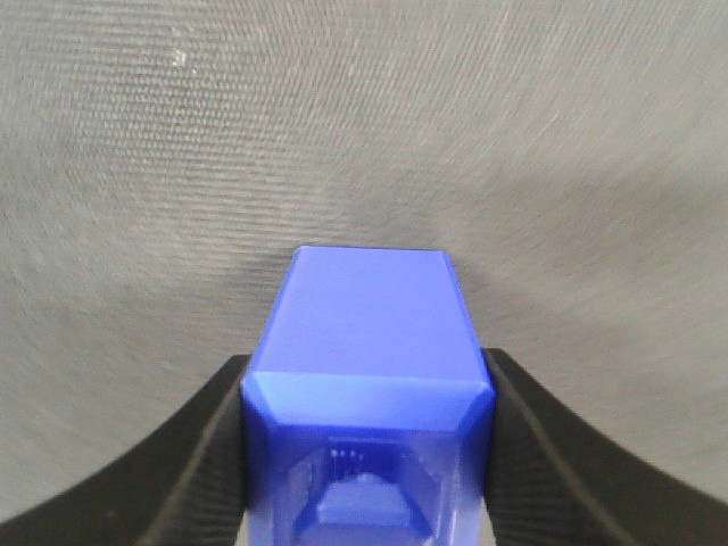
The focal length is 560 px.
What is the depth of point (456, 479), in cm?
10.2
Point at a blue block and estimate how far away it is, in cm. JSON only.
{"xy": [370, 395], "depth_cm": 9.9}
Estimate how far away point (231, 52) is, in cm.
15.6
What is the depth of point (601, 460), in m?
0.08
